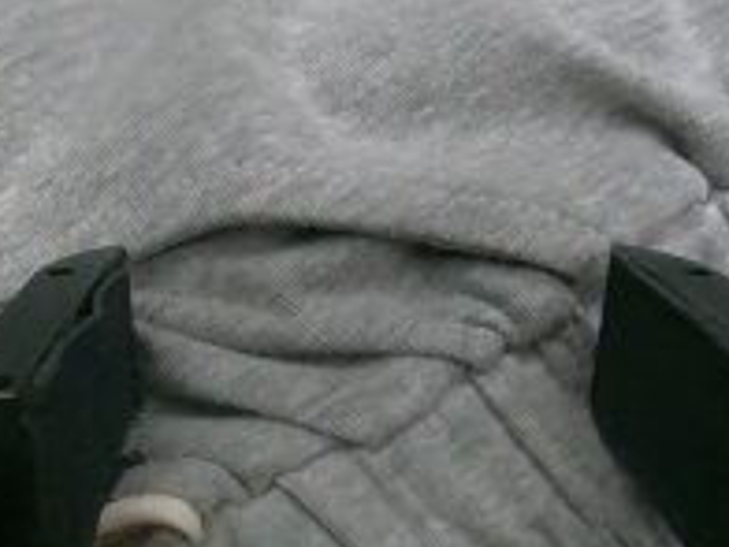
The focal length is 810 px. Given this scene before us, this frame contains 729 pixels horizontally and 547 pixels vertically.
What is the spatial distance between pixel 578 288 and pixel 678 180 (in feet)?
0.085

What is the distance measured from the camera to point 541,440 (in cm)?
9.9

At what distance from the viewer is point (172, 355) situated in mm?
100

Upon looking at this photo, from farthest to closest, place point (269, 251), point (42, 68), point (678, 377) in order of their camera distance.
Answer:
1. point (42, 68)
2. point (269, 251)
3. point (678, 377)

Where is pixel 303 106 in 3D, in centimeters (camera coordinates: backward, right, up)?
(-12.0, -0.9, 2.5)

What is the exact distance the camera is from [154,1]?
0.138 m

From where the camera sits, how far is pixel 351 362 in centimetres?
10.2

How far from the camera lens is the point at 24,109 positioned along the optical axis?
4.94 inches

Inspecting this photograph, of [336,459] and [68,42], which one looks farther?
[68,42]

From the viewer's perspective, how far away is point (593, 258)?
0.359 feet

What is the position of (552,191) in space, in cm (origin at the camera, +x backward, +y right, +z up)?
(-11.6, 2.6, 1.2)

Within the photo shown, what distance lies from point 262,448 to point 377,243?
1.22 inches

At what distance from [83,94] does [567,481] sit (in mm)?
92

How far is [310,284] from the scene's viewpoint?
10.5 centimetres

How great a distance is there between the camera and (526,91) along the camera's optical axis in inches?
5.14

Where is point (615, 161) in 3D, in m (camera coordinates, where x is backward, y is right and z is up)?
(-0.124, 0.037, 0.017)

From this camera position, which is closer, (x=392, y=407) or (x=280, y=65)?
(x=392, y=407)

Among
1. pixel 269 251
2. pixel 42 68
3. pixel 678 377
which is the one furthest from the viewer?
pixel 42 68

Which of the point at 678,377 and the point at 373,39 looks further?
the point at 373,39

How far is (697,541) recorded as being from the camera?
82 millimetres

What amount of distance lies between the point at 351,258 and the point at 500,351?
2.2 centimetres

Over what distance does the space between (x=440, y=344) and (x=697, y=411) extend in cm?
3.1

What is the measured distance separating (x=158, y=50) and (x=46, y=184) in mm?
30
